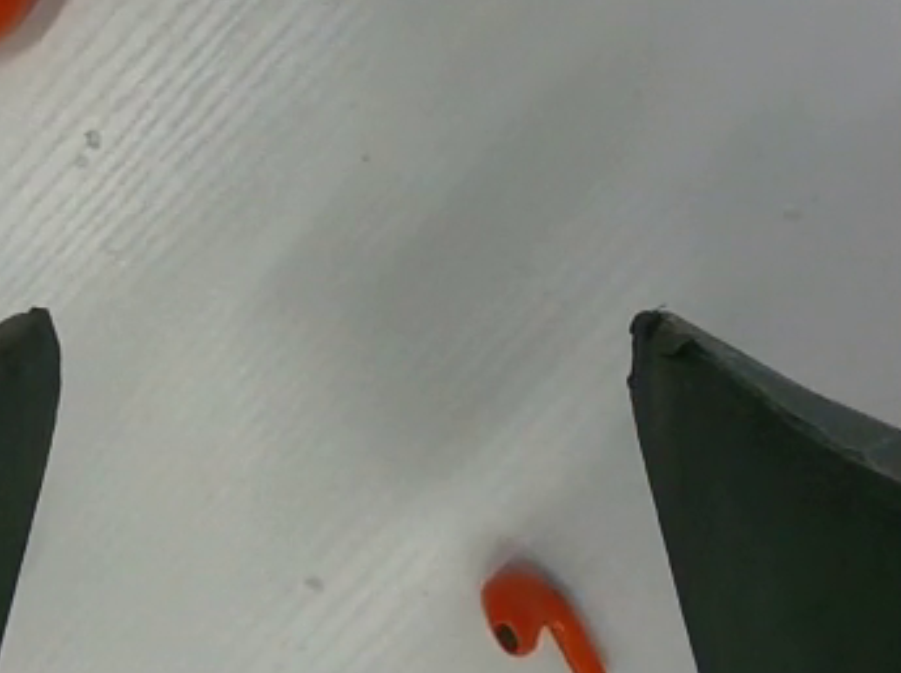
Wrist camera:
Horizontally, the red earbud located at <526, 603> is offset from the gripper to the right.
